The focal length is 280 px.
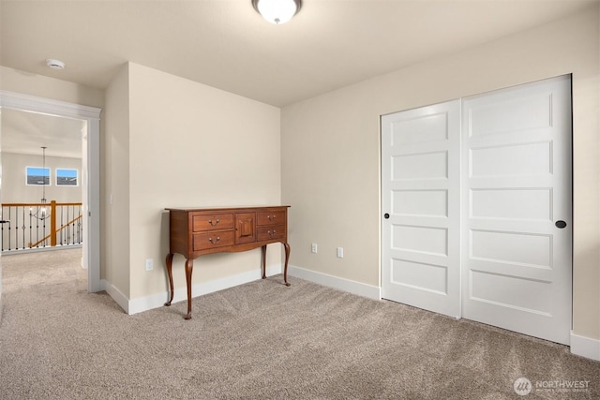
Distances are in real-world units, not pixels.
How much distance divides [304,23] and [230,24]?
1.80ft

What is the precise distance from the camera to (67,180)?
8930 millimetres

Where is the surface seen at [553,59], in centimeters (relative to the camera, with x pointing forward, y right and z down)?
(210, 187, -103)

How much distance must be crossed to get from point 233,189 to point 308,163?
1.03 meters

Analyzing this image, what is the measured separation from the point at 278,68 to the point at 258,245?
1.90 m

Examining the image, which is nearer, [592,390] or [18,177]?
[592,390]

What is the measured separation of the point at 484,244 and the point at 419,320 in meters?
0.87

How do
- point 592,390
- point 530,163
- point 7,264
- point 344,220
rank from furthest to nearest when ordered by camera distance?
point 7,264 > point 344,220 > point 530,163 > point 592,390

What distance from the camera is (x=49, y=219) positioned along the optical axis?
843cm

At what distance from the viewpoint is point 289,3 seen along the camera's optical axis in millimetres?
1808

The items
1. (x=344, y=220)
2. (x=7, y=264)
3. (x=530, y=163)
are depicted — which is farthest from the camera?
(x=7, y=264)

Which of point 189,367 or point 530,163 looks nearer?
point 189,367

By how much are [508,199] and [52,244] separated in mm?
7950

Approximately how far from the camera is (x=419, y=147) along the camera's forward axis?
2.79m

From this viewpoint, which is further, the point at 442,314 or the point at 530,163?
the point at 442,314

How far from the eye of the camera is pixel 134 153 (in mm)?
2721

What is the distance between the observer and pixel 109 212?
3.22 m

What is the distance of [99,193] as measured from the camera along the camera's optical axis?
11.0 feet

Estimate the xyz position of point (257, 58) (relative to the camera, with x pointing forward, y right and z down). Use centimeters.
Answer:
(265, -40, -132)

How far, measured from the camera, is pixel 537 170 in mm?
2182

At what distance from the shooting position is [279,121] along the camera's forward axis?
4152 millimetres

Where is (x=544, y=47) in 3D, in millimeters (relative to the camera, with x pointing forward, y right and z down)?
(2133, 1829, -1144)

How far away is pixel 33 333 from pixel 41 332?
0.05 metres
